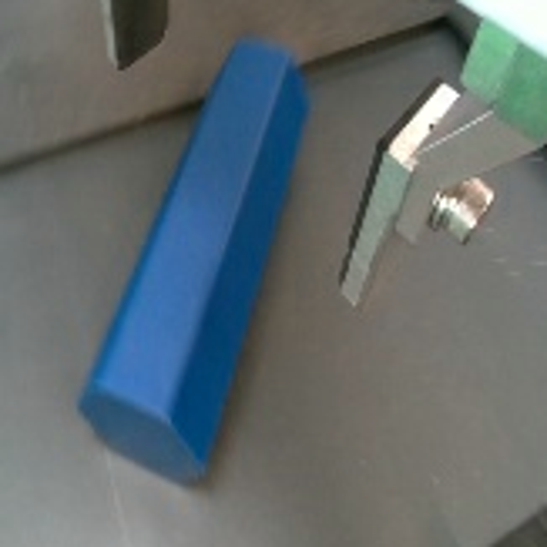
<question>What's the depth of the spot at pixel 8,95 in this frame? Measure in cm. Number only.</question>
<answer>25.1</answer>
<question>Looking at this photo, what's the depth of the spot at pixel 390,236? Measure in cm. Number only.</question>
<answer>12.3</answer>
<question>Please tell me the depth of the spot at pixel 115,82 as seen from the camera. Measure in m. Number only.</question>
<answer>0.269</answer>
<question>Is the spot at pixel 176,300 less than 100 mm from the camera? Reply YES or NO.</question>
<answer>NO.</answer>
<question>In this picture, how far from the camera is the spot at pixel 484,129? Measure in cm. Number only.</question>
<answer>10.1</answer>
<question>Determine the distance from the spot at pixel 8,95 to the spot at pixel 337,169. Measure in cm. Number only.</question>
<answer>17.2</answer>
